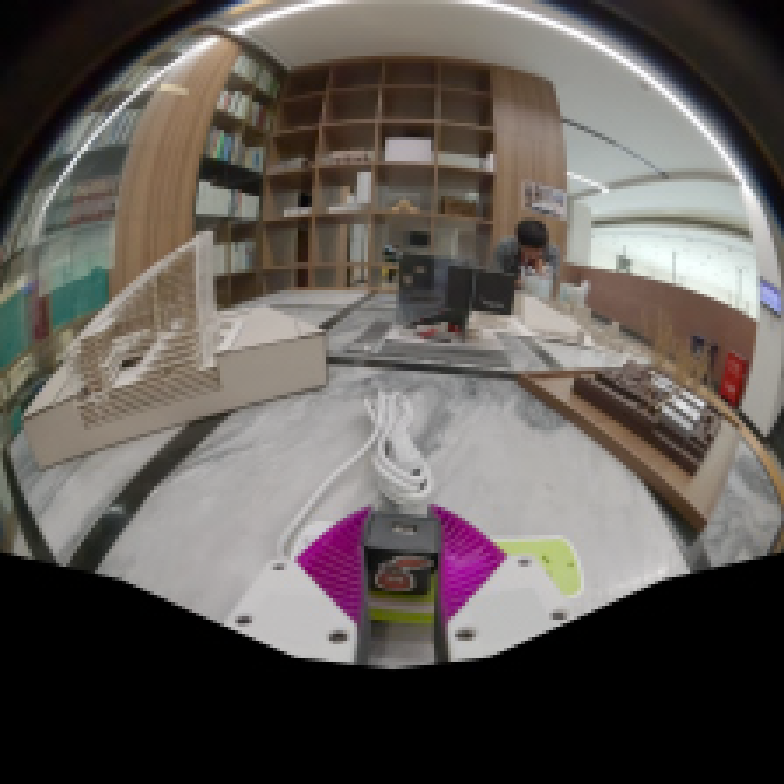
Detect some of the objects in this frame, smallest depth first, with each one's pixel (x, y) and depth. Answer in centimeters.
1. lime green plastic object: [554, 558]; 16.7 cm
2. white cable: [404, 474]; 24.7 cm
3. white box: [397, 148]; 223.7 cm

